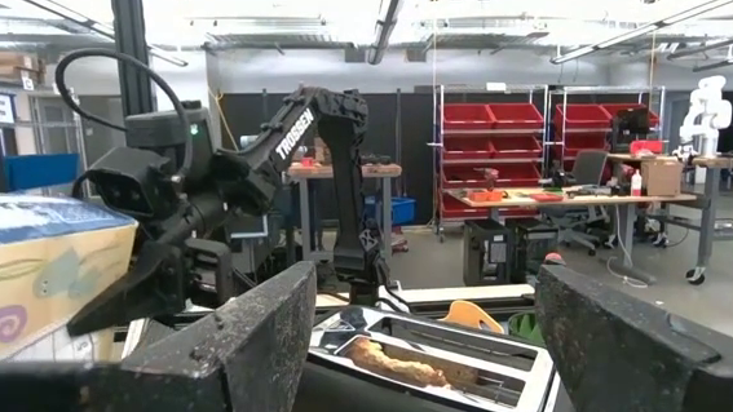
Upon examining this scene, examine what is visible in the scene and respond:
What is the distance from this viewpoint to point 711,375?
0.172ft

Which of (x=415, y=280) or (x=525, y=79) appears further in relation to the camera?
(x=525, y=79)

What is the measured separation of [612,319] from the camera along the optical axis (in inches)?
2.81

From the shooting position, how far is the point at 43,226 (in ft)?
0.760

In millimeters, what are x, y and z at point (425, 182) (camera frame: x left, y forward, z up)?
(-533, 3702, 206)

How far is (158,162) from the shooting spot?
1.062ft

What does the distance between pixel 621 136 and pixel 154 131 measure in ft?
12.983

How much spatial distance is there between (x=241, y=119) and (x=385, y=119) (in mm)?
1337

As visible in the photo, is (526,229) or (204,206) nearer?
(204,206)

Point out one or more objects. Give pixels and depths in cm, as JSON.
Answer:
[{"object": "brown toast slice", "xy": [393, 360], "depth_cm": 28.4}]

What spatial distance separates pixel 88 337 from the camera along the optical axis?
0.863 feet

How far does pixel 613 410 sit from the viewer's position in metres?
0.072

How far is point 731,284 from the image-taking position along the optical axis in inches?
105.68

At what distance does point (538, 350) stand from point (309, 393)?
0.543ft

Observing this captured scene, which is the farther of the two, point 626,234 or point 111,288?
point 626,234

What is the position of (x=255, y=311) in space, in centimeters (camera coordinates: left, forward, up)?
(2.0, 7.5, -1.9)

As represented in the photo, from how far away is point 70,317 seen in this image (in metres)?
0.251

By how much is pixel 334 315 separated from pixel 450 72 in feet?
14.612
